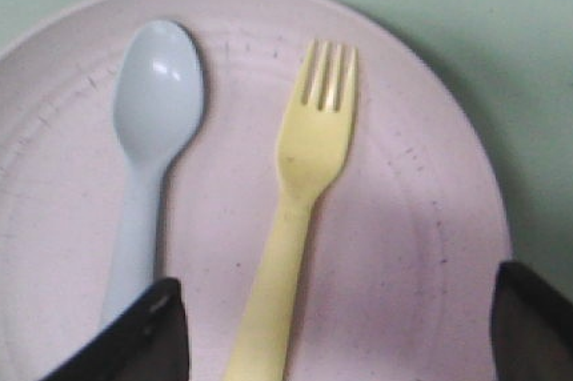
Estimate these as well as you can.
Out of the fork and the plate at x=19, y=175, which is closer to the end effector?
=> The fork
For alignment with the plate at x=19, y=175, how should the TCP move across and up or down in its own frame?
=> Left by 11.9 cm / down by 2.6 cm
